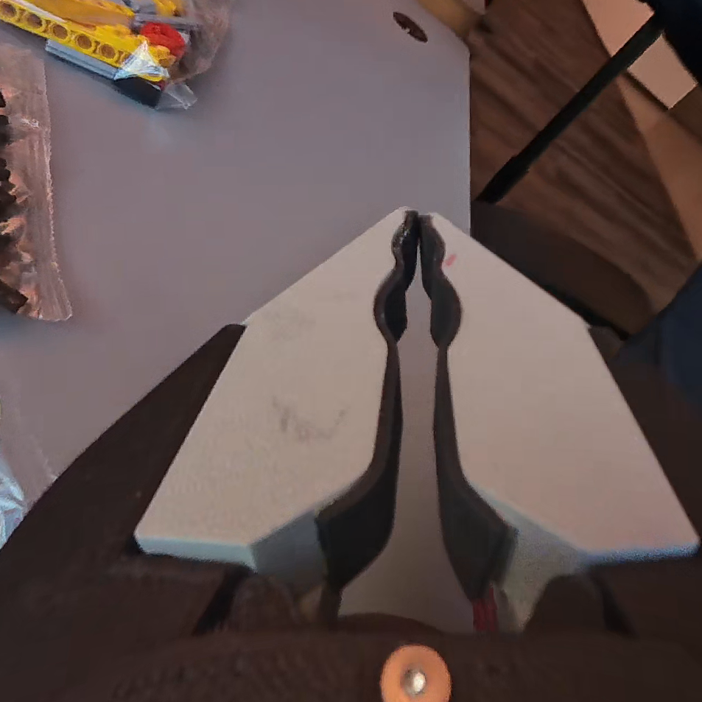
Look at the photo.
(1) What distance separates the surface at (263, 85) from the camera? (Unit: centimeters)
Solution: Roughly 28.4 cm from the viewpoint.
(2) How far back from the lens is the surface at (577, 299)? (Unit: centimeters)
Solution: The camera is 46.1 cm from the surface at (577, 299).
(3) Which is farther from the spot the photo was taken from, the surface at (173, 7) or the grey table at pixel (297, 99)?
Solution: The grey table at pixel (297, 99) is farther.
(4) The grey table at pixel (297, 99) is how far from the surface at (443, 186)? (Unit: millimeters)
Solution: My estimate is 96 mm.
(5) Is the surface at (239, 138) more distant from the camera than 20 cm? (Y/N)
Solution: Y
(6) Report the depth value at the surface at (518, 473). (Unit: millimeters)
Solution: The camera is 73 mm from the surface at (518, 473).
